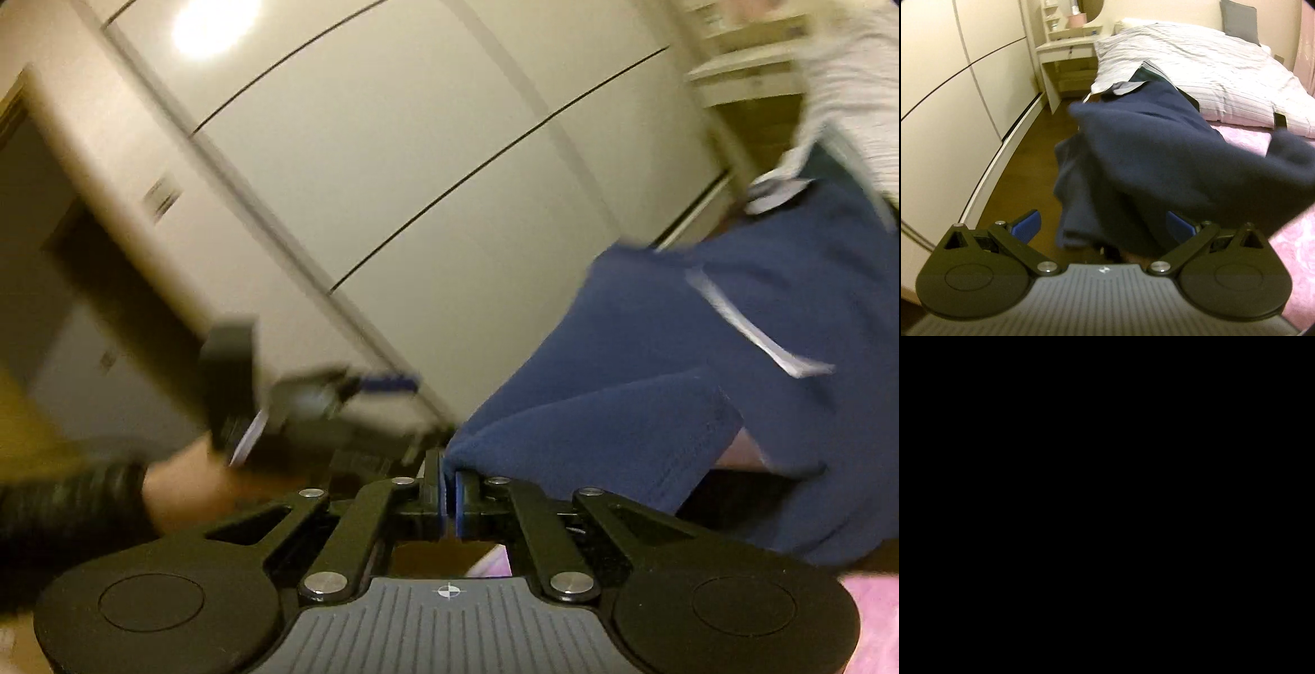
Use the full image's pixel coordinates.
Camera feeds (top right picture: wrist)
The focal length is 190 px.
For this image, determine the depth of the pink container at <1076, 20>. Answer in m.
1.204 m.
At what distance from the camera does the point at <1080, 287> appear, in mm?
49 mm.
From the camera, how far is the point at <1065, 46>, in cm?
120.2 cm.
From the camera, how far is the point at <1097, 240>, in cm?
31.5 cm.
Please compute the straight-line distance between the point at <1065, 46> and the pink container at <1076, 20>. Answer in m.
0.280 m.
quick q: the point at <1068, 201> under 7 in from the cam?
Nope.
